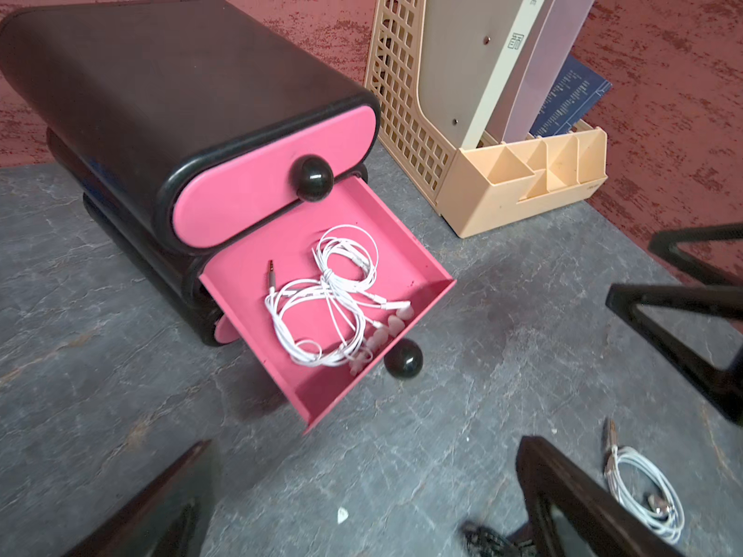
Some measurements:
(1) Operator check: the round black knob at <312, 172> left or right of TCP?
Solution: left
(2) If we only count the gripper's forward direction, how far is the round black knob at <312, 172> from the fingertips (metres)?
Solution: 0.154
